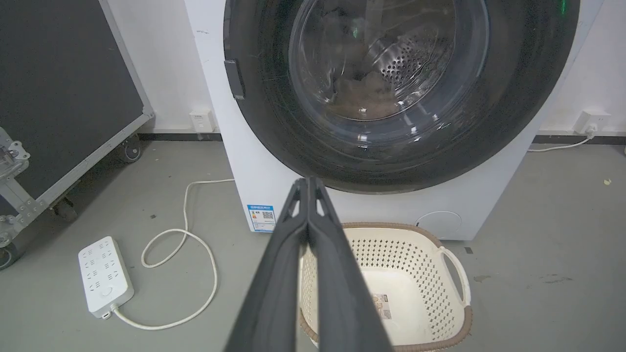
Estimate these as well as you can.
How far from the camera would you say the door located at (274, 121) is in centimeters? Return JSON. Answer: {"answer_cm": 43.1}
